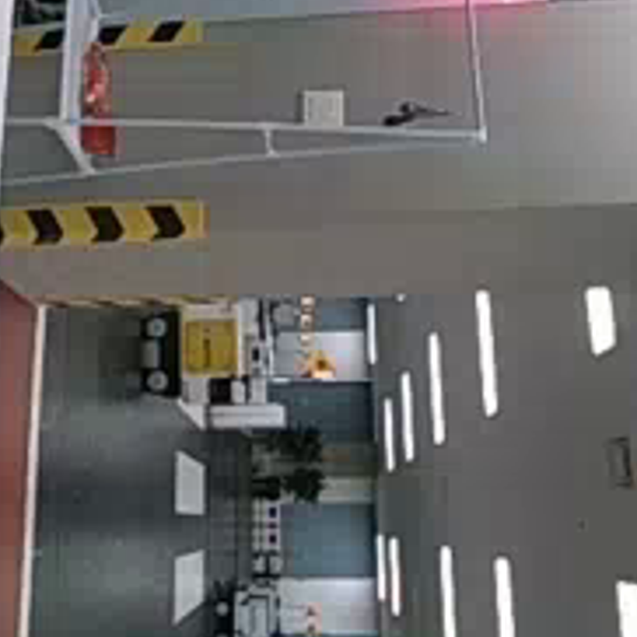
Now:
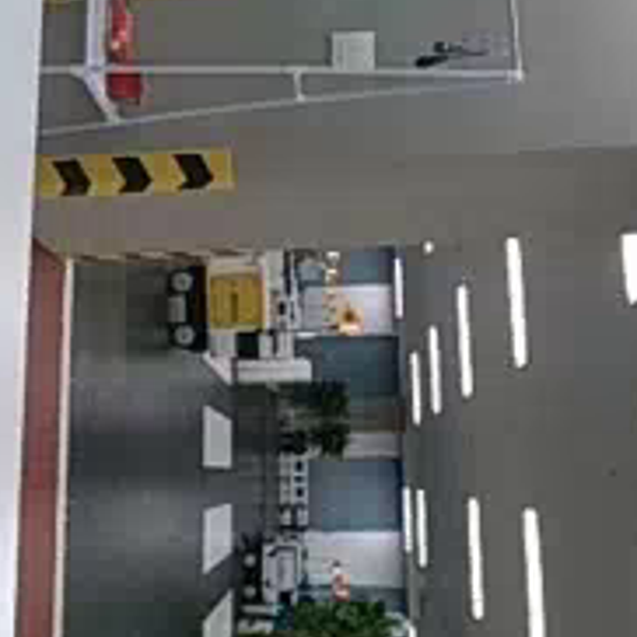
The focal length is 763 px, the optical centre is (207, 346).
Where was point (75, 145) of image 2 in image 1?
[47, 194]
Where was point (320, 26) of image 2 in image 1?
[291, 84]
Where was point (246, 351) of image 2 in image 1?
[219, 397]
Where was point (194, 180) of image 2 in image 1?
[166, 231]
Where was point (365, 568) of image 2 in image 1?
[339, 617]
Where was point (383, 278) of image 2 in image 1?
[356, 324]
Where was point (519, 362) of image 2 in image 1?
[490, 410]
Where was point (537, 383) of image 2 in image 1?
[508, 431]
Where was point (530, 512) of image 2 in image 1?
[502, 562]
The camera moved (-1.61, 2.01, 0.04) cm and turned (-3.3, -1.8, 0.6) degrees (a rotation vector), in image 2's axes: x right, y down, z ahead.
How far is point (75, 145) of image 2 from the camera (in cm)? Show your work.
Match in image 1: (47, 194)
Lens distortion: small
With the camera's turn undone = (47, 194) rotated by (3.3, 1.8, -0.6) degrees = (68, 150)
Parallax in x = 68 - 75 = -7 px, too small to triangulate
Depth by eye ≈ 229.7 cm
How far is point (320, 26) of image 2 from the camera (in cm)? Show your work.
Match in image 1: (291, 84)
Lens distortion: small
With the camera's turn undone = (291, 84) rotated by (3.3, 1.8, -0.6) degrees = (314, 32)
Parallax in x = 314 - 320 = -6 px, too small to triangulate
Depth by eye ≈ 226.8 cm
